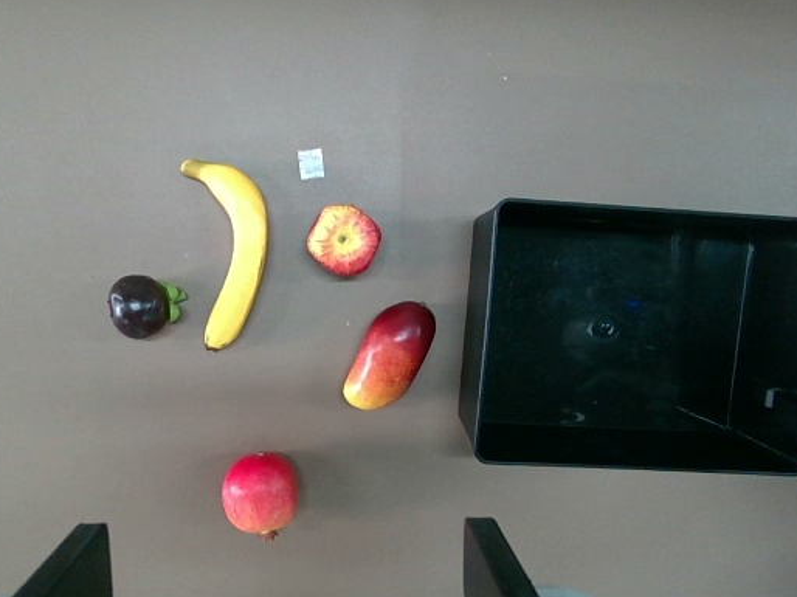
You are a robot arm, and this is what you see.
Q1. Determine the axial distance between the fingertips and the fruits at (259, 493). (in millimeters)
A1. 406mm

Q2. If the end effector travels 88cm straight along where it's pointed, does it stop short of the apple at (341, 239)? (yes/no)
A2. No

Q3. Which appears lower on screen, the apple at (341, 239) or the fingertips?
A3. The fingertips

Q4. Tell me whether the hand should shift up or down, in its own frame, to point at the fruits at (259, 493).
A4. Down

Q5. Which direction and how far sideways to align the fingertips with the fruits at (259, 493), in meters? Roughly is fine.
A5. Left: 0.06m

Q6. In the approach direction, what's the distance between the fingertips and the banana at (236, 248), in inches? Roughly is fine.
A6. 17in

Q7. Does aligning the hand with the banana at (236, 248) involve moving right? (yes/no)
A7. No

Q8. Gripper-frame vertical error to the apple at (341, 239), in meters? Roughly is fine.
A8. Up: 0.09m

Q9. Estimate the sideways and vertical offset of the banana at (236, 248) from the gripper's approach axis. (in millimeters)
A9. Left: 80mm, up: 82mm

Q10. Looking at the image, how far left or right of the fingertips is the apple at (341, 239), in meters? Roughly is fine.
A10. Right: 0.02m

